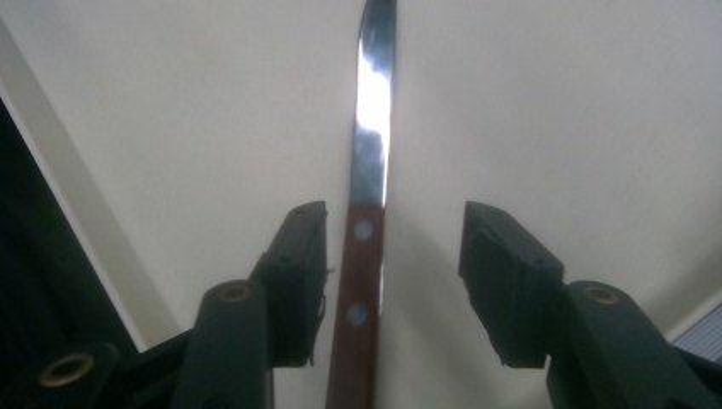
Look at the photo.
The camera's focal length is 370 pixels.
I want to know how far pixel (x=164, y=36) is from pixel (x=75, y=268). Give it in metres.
The distance is about 0.103 m.
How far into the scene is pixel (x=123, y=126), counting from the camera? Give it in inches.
It's roughly 6.1 in from the lens.
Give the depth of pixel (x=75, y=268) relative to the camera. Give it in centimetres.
I'd say 14.4 cm.
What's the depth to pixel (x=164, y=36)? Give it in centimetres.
Maybe 16.0 cm.
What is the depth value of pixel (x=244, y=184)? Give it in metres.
About 0.145 m.
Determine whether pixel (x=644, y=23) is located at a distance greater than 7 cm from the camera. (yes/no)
yes
